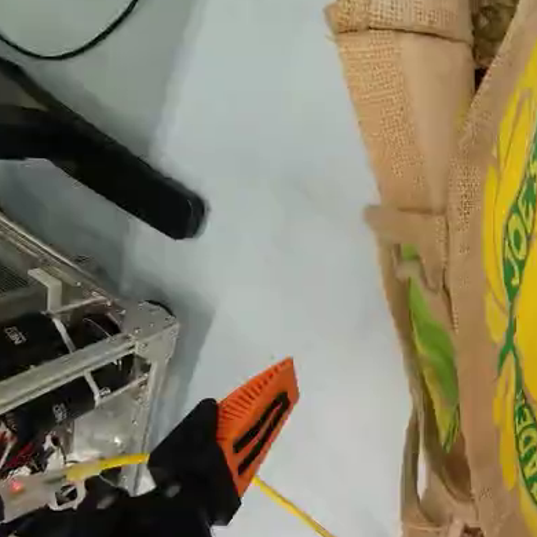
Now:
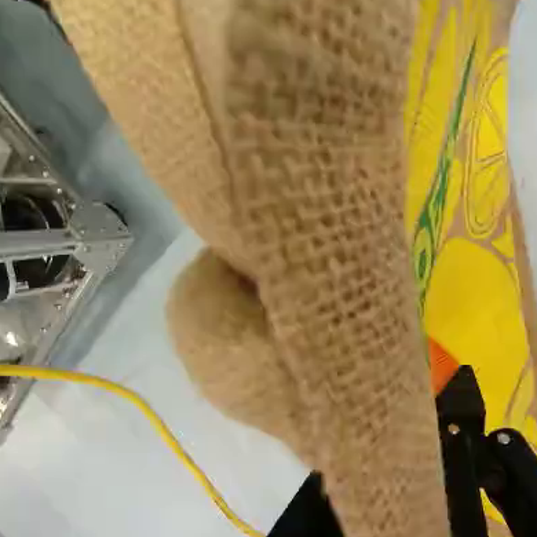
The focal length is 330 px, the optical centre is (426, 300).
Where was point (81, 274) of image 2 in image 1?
[148, 367]
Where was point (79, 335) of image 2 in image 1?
[165, 418]
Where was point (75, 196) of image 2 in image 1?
[122, 303]
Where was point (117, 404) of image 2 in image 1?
hidden
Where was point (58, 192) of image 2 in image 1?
[108, 304]
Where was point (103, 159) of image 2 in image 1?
[139, 265]
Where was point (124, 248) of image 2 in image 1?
[175, 333]
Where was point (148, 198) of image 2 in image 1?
[181, 285]
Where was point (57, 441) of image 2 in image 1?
hidden
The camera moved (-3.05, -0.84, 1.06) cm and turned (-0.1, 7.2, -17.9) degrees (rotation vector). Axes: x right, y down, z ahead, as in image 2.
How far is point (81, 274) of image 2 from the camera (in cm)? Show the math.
In image 1: (148, 367)
Lens distortion: too large to triangulate
Depth by eye: about 38.0 cm
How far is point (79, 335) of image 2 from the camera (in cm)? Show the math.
In image 1: (165, 418)
Lens distortion: too large to triangulate
Depth by eye: about 51.7 cm
